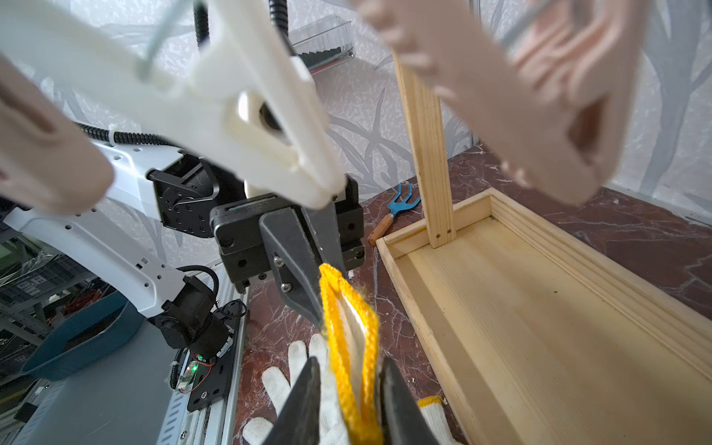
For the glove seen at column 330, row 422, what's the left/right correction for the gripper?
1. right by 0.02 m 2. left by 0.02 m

2

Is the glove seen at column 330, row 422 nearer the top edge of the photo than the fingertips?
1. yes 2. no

2

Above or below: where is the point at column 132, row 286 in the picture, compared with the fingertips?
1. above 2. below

1

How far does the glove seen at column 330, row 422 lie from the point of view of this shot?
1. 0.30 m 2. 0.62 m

1

